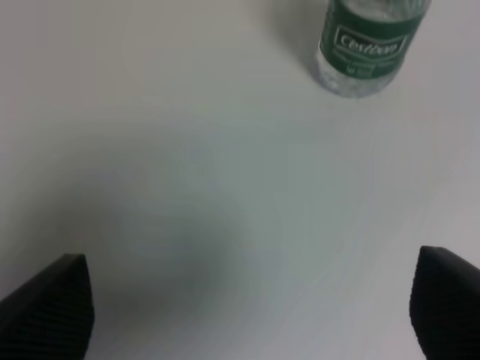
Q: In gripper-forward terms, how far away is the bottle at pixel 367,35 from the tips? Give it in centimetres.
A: 18.4 centimetres.
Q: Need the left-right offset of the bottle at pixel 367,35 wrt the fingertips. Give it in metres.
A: 0.078 metres right.
